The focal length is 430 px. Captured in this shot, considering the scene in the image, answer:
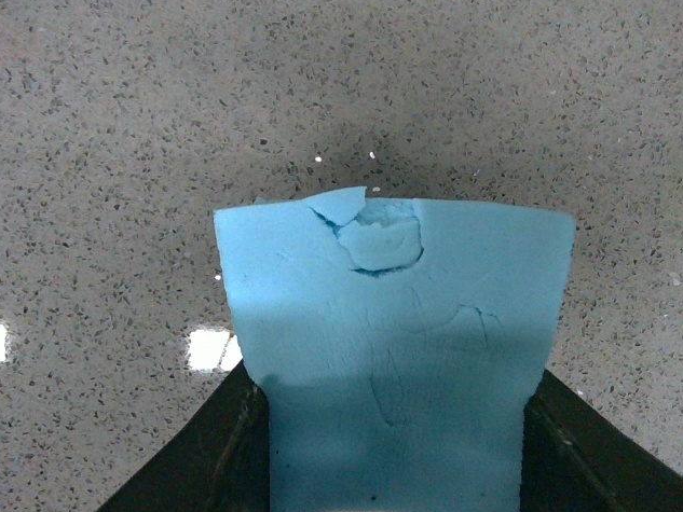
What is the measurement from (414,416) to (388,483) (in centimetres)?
1.4

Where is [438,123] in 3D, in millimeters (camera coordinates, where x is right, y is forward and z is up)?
(45, 198, 61)

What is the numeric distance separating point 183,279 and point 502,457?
0.155 metres

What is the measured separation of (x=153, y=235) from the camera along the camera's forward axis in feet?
0.627

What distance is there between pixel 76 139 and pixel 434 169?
0.160m

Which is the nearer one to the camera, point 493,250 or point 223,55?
point 493,250

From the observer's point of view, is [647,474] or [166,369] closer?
[647,474]

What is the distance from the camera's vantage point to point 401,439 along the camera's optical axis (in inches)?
2.98

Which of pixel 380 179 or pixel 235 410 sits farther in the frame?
pixel 380 179

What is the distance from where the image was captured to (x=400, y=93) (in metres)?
0.197

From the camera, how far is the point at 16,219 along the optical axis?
18.7 centimetres

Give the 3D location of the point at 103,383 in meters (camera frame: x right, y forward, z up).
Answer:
(-0.107, 0.191, -0.057)

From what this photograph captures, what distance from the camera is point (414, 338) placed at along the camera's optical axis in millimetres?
74

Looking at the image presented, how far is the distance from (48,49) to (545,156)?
8.99 inches

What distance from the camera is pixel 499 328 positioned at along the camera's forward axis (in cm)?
7.4

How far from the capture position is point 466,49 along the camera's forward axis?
198 millimetres

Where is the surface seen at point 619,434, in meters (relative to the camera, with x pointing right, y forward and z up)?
(0.044, 0.068, -0.028)

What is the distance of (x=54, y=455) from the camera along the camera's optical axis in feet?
0.624

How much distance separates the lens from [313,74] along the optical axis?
19.4cm

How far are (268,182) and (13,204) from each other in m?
0.112

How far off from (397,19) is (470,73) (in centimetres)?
4.2
